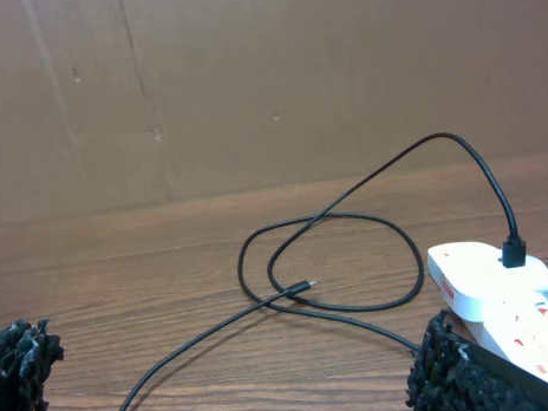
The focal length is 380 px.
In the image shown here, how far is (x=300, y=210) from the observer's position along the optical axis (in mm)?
544

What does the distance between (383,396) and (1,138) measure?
0.66 m

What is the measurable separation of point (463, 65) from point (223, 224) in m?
0.40

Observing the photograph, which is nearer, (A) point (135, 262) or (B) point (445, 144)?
(A) point (135, 262)

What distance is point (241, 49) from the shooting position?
0.54 m

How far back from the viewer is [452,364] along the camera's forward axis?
0.09 meters

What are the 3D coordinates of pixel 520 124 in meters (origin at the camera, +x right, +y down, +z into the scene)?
(0.360, -0.119, 0.598)

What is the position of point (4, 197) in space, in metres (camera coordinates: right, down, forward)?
(-0.480, -0.014, 0.633)

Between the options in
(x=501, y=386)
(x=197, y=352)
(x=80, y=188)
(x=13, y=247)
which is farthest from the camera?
(x=80, y=188)

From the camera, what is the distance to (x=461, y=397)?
0.08 meters

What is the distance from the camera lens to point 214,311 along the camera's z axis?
376 millimetres

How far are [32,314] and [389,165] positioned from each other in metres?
0.53

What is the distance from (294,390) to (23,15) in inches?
23.63

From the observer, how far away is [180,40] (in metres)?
0.53

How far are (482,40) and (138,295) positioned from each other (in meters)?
0.56

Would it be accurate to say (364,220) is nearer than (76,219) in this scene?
Yes

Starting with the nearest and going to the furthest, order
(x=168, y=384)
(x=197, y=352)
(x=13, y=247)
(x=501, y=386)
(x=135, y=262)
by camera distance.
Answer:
(x=501, y=386)
(x=168, y=384)
(x=197, y=352)
(x=135, y=262)
(x=13, y=247)

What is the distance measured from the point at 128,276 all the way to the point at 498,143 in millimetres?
568

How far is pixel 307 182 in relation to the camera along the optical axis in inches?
24.62

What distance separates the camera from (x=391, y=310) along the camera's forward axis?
0.35 metres

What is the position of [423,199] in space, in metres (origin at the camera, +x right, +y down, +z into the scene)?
(0.194, -0.009, 0.524)

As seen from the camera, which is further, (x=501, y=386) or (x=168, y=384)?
(x=168, y=384)

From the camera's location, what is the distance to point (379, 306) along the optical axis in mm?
355
